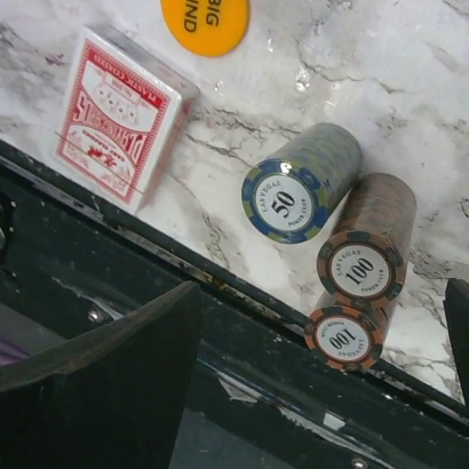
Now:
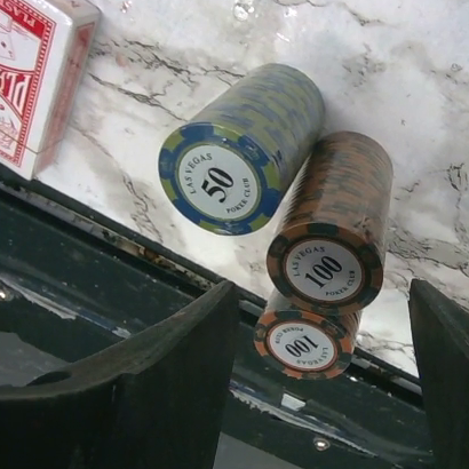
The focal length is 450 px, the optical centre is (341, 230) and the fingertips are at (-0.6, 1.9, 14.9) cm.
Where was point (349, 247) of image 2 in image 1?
[378, 250]
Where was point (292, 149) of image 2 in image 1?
[337, 180]
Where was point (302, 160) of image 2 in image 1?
[344, 192]
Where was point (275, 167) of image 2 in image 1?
[324, 190]
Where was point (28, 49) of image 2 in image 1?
[148, 117]
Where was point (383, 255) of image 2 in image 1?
[406, 259]
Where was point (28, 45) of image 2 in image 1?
[148, 114]
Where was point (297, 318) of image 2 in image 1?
[339, 313]
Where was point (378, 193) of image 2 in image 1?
[401, 215]
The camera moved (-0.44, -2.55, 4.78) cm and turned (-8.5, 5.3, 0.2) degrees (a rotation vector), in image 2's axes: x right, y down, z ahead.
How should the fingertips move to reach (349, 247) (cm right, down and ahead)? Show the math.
In image 1: (378, 250)
Lens distortion: small
With the camera's turn undone = (378, 250) rotated by (8.5, -5.3, -0.2) degrees = (336, 183)
Disparity in y = 183 − 247 = -64 px
Pixels from centre = 183 − 230 = -47 px
Depth = (focal length × move down − pixels from centre × move ahead) ÷ disparity = (450 × (-2.55) − (-47) × 4.78) ÷ (-64) = (-1147.5 − (-224.66)) ÷ (-64) = -922.84 ÷ (-64) = 14.4 cm
Right of the camera = (x − centre x) × depth ÷ focal length = (349 − 341) × 14.4 ÷ 450 = 0.3 cm
Down from the camera = (y − centre y) × depth ÷ focal length = (247 − 230) × 14.4 ÷ 450 = 0.5 cm
From the fingertips = (right, down, depth) − fingertips = (0.3, 0.5, 14.4) − (-0.6, 1.9, 14.9) = (0.9, -1.4, -0.5) cm
Between the fingers? maybe
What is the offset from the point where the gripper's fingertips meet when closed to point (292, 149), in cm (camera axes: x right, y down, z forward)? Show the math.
In image 1: (337, 180)
Lens distortion: small
With the camera's turn undone = (337, 180) rotated by (8.5, -5.3, -0.2) degrees = (294, 110)
Disparity in y = 110 − 149 = -39 px
Pixels from centre = 110 − 230 = -120 px
Depth = (focal length × move down − pixels from centre × move ahead) ÷ disparity = (450 × (-2.55) − (-120) × 4.78) ÷ (-39) = (-1147.5 − (-573.6)) ÷ (-39) = -573.9 ÷ (-39) = 14.7 cm
Right of the camera = (x − centre x) × depth ÷ focal length = (292 − 341) × 14.7 ÷ 450 = -1.6 cm
Down from the camera = (y − centre y) × depth ÷ focal length = (149 − 230) × 14.7 ÷ 450 = -2.6 cm
From the fingertips = (right, down, depth) − fingertips = (-1.6, -2.6, 14.7) − (-0.6, 1.9, 14.9) = (-1.0, -4.5, -0.2) cm
Between the fingers? no
